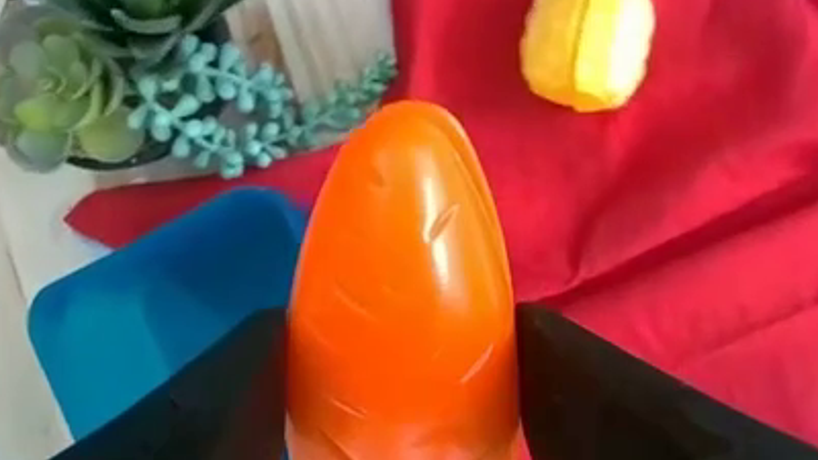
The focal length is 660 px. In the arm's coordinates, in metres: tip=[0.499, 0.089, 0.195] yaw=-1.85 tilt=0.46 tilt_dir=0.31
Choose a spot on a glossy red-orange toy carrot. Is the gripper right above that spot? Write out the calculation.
Glossy red-orange toy carrot: pixel (401, 332)
Spot straight below the gripper: (409, 331)
Gap right in the image ~ 0.002 m
Gap up in the image ~ 0.003 m
Image right, in the arm's axes = (cos(yaw), sin(yaw)) = (cos(-1.85), sin(-1.85)) = (-0.276, -0.961)
Image up, in the arm's axes = (-sin(yaw), cos(yaw)) = (0.961, -0.276)
Move = gap right * image right + gap up * image up = 0.002 * (-0.276, -0.961) + 0.003 * (0.961, -0.276) = (0.002, -0.003) m
Target = tip + move = (0.499, 0.089) + (0.002, -0.003) = (0.501, 0.086) m
Distance to move = sqrt(0.002**2 + (-0.003)**2) = 0.004 m
Lined up (within 0.02 m)? 0.004 < 0.02, so yes
